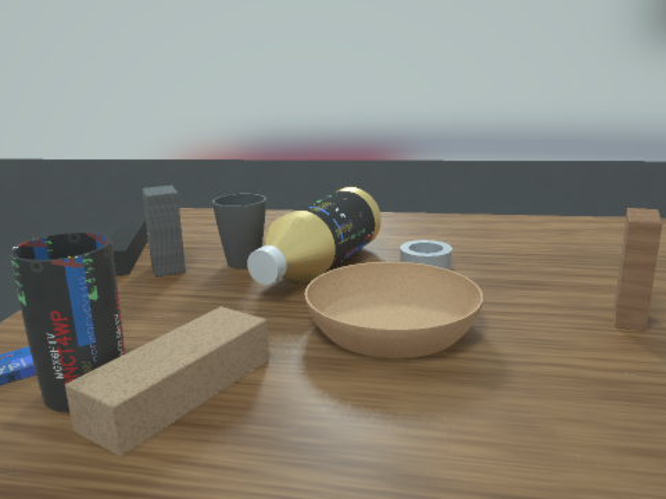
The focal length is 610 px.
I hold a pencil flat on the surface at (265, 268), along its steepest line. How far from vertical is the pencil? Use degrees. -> approx. 0°
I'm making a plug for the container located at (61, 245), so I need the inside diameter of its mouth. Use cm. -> approx. 5.1 centimetres
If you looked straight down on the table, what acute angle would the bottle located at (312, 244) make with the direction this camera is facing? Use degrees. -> approx. 29°
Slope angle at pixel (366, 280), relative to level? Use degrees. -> approx. 64°
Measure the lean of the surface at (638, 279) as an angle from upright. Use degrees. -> approx. 0°
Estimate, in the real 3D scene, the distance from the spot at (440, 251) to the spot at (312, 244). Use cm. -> approx. 12.5 centimetres
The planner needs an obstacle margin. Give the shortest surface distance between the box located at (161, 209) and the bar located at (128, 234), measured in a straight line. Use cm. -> approx. 1.8 centimetres
